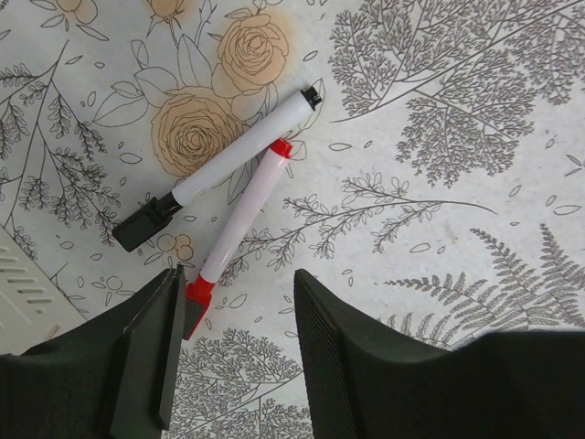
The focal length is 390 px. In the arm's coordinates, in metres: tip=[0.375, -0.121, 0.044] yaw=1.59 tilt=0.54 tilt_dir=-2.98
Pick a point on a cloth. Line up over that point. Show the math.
Cloth: pixel (447, 206)
Going straight down, the gripper lands at: (243, 244)
Gap right in the picture ~ 0.087 m
Gap up in the picture ~ 0.019 m
Picture right, in the arm's axes = (cos(yaw), sin(yaw)) = (cos(1.59), sin(1.59)) = (-0.019, 1.000)
Picture up, in the arm's axes = (-sin(yaw), cos(yaw)) = (-1.000, -0.019)
Move = gap right * picture right + gap up * picture up = 0.087 * (-0.019, 1.000) + 0.019 * (-1.000, -0.019) = (-0.021, 0.087) m
Goal = tip + move = (0.375, -0.121) + (-0.021, 0.087) = (0.354, -0.034) m
Distance to move = sqrt((-0.021)**2 + 0.087**2) = 0.089 m
Lined up already (within 0.02 m)? 0.089 >= 0.02, so no
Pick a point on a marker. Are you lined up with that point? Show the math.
Marker: pixel (148, 221)
Going straight down, the gripper lands at: (243, 244)
Gap right in the picture ~ -0.041 m
Gap up in the picture ~ 0.012 m
Picture right, in the arm's axes = (cos(yaw), sin(yaw)) = (cos(1.59), sin(1.59)) = (-0.019, 1.000)
Picture up, in the arm's axes = (-sin(yaw), cos(yaw)) = (-1.000, -0.019)
Move = gap right * picture right + gap up * picture up = -0.041 * (-0.019, 1.000) + 0.012 * (-1.000, -0.019) = (-0.011, -0.041) m
Goal = tip + move = (0.375, -0.121) + (-0.011, -0.041) = (0.364, -0.162) m
Distance to move = sqrt((-0.011)**2 + (-0.041)**2) = 0.042 m
Lined up (within 0.02 m)? 0.042 >= 0.02, so no
